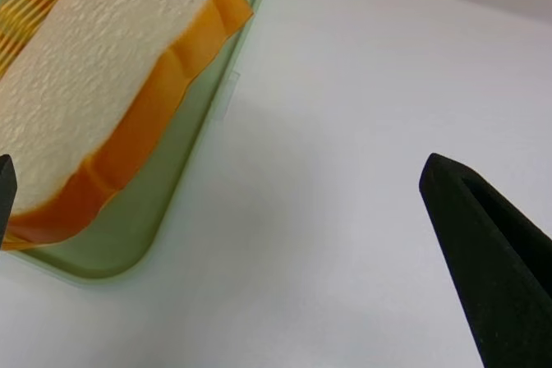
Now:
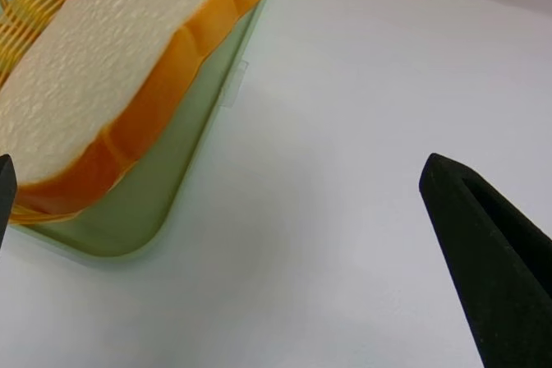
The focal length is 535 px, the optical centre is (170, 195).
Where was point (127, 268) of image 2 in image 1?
[116, 288]
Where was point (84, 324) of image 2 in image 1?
[72, 345]
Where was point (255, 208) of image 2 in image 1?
[246, 226]
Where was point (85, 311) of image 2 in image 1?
[73, 332]
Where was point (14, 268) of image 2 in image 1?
[1, 287]
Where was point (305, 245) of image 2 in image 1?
[296, 264]
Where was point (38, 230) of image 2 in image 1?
[28, 253]
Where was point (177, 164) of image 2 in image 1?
[166, 180]
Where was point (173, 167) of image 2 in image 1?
[162, 183]
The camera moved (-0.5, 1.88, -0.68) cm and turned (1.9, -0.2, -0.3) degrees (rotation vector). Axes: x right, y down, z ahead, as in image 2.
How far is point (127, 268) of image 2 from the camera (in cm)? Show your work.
In image 1: (116, 288)
Lens distortion: small
Corrected for the turn = (116, 288) rotated by (-1.9, 0.2, 0.3) degrees = (117, 306)
Disparity in y = 306 - 268 = 38 px
Pixels from centre = 306 - 195 = 111 px
Depth = (focal length × move down - pixels from centre × move ahead) / disparity = (535 × 1.88 - 111 × (-0.68)) / 38 = (1005.8 - (-75.48)) / 38 = 1081.28 / 38 = 28.5 cm
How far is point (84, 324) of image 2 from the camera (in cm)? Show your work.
In image 1: (72, 345)
Lens distortion: small
Corrected for the turn = (72, 345) rotated by (-1.9, 0.2, 0.3) degrees = (72, 364)
Disparity in y = 364 - 324 = 40 px
Pixels from centre = 364 - 195 = 169 px
Depth = (focal length × move down - pixels from centre × move ahead) / disparity = (535 × 1.88 - 169 × (-0.68)) / 40 = (1005.8 - (-114.92)) / 40 = 1120.72 / 40 = 28.0 cm
